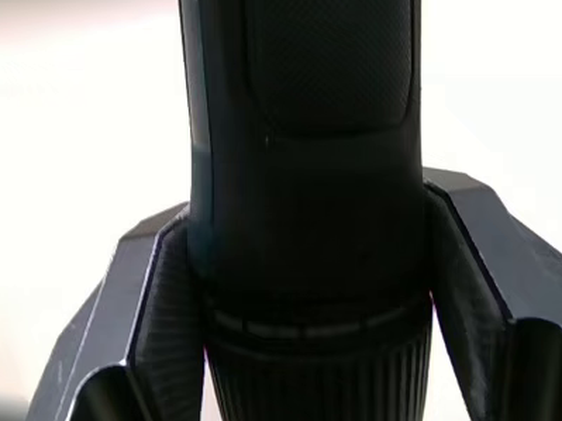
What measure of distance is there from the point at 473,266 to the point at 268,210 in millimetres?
26

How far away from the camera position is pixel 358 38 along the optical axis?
0.067m

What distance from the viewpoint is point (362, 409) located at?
0.268 ft

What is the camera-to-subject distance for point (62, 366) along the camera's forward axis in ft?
0.204

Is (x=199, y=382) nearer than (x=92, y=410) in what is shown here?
No

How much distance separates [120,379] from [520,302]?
0.045 m

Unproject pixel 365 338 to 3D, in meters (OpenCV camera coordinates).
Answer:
(0.011, 0.017, 0.076)

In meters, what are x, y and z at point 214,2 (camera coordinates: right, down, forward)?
(-0.008, -0.024, 0.063)

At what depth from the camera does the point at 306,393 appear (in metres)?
0.079

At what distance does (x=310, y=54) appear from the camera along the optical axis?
66 millimetres

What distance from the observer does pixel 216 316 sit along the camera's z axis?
0.079 metres

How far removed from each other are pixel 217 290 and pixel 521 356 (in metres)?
0.039

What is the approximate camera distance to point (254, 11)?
6.2 cm

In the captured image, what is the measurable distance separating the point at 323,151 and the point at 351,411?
0.039 metres

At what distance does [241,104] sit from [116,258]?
0.028 metres

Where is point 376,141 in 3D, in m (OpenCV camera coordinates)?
(0.012, -0.009, 0.069)

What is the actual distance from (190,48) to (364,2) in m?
0.022

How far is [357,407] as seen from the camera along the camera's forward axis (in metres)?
0.081

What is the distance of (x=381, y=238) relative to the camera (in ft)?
0.239
